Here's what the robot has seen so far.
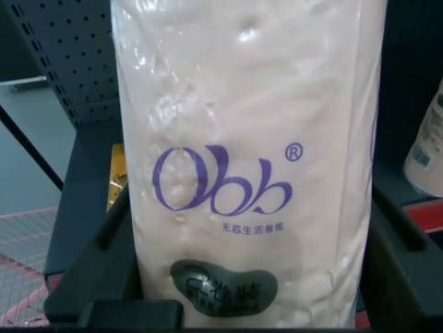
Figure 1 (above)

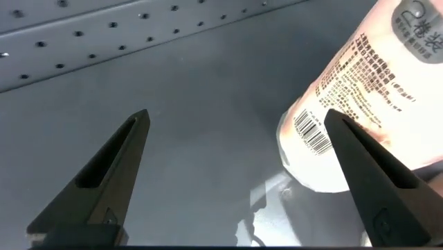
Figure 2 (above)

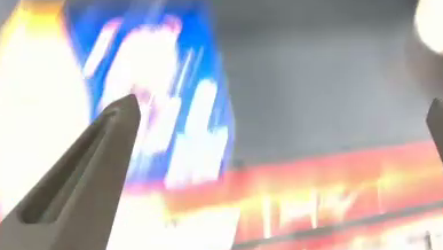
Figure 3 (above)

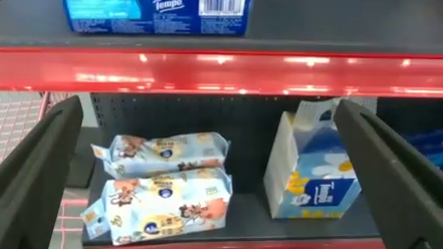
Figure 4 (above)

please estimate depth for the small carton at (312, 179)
54.6 centimetres
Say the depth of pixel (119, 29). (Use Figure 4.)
28.7 centimetres
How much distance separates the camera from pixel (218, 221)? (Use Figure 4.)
58.6 centimetres
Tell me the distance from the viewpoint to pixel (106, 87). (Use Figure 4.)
29.4 centimetres
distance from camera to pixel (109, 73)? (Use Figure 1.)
52.1 centimetres
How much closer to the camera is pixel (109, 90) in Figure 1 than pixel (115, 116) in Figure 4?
21.1 centimetres
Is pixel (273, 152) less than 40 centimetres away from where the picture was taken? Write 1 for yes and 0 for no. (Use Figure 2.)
1
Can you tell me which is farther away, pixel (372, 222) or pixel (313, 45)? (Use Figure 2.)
Pixel (313, 45)
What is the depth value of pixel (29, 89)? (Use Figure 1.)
237.7 centimetres
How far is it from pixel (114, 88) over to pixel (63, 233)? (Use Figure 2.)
16.4 centimetres
